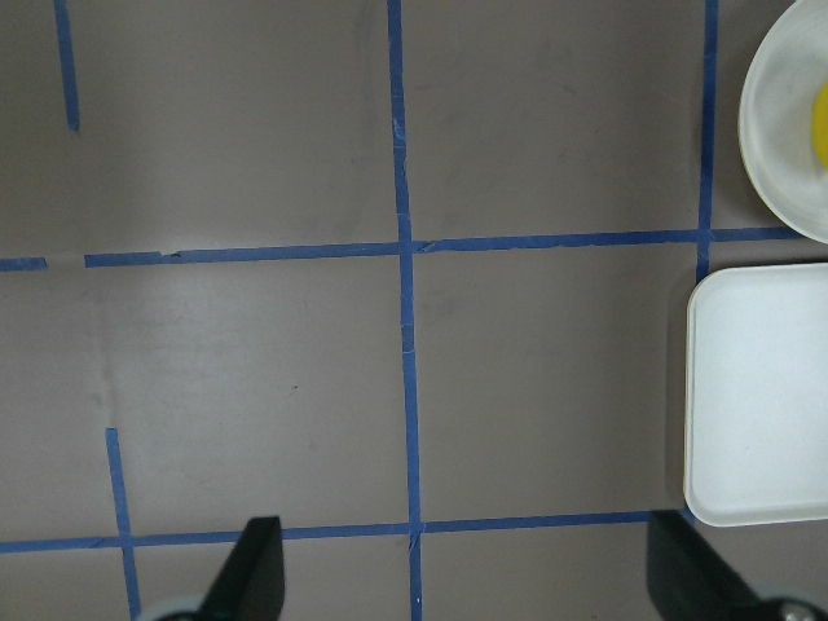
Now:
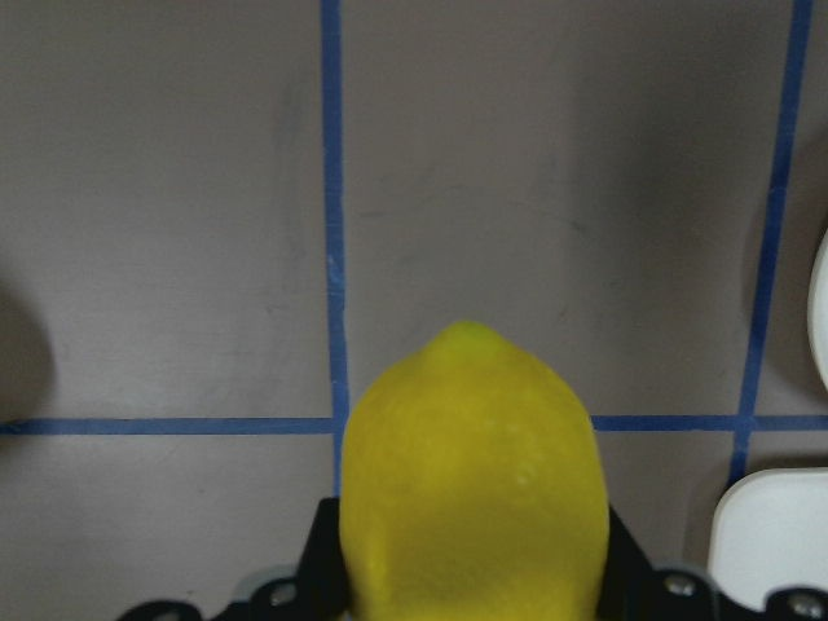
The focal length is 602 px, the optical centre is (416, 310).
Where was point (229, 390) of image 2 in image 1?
[325, 223]
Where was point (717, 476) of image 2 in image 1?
[687, 278]
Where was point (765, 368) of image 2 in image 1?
[715, 191]
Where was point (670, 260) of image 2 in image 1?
[637, 111]
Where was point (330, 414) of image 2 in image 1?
[397, 239]
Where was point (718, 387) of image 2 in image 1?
[681, 208]
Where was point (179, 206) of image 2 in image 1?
[289, 87]
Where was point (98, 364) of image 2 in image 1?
[233, 206]
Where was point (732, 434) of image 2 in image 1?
[696, 244]
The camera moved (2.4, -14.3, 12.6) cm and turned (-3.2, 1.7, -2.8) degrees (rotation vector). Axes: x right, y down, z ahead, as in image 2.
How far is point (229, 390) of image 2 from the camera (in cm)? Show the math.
In image 1: (325, 223)
Lens distortion: small
Without the rotation = (325, 223) rotated by (3.2, -1.7, 2.8) degrees = (311, 183)
Parallax in y = 183 − 390 = -207 px
Pixels from centre = 183 − 310 = -127 px
Depth = (focal length × move down − pixels from centre × move ahead) ÷ parallax = (602 × (-14.3) − (-127) × 12.6) ÷ (-207) = (-8608.6 − (-1600.2)) ÷ (-207) = -7008.4 ÷ (-207) = 33.9 cm
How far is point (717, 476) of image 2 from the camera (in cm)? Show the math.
In image 1: (687, 278)
Lens distortion: small
Without the rotation = (687, 278) rotated by (3.2, -1.7, 2.8) degrees = (669, 258)
Parallax in y = 258 − 476 = -218 px
Pixels from centre = 258 − 310 = -52 px
Depth = (focal length × move down − pixels from centre × move ahead) ÷ parallax = (602 × (-14.3) − (-52) × 12.6) ÷ (-218) = (-8608.6 − (-655.2)) ÷ (-218) = -7953.4 ÷ (-218) = 36.5 cm
